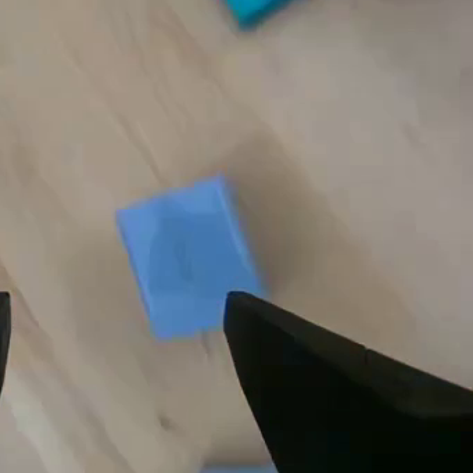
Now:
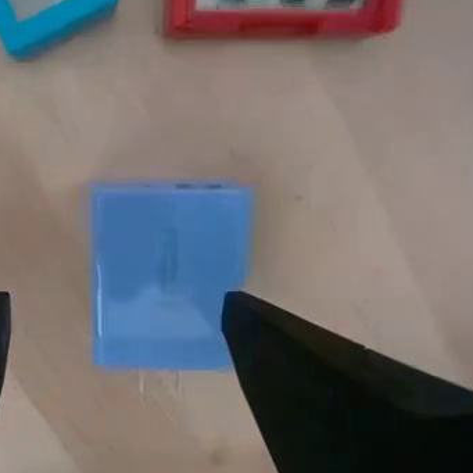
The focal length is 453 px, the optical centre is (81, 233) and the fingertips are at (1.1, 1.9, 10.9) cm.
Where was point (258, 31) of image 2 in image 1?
out of view
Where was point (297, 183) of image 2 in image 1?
out of view
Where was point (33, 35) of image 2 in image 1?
[257, 4]
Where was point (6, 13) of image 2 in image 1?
out of view
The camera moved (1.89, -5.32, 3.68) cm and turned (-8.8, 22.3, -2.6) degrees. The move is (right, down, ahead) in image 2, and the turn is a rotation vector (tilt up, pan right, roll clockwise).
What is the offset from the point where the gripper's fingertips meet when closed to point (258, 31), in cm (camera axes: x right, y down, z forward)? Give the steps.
Same point in image 1: out of view, so can't triangulate
Depth by eye ≈ 13.2 cm
Right of the camera = (x − centre x) × depth / focal length = (258 − 81) × 13.2 / 453 = 5.2 cm
Down from the camera = (y − centre y) × depth / focal length = (31 − 233) × 13.2 / 453 = -5.9 cm
From the fingertips = (right, down, depth) − fingertips = (5.2, -5.9, 13.2) − (1.1, 1.9, 10.9) = (4.1, -7.8, 2.3) cm
Between the fingers? no
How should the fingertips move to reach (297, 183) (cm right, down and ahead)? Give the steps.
Same point in image 1: out of view, so can't triangulate
Depth by eye ≈ 14.9 cm
Right of the camera = (x − centre x) × depth / focal length = (297 − 81) × 14.9 / 453 = 7.1 cm
Down from the camera = (y − centre y) × depth / focal length = (183 − 233) × 14.9 / 453 = -1.6 cm
From the fingertips = (right, down, depth) − fingertips = (7.1, -1.6, 14.9) − (1.1, 1.9, 10.9) = (6.0, -3.5, 4.0) cm
Between the fingers? no
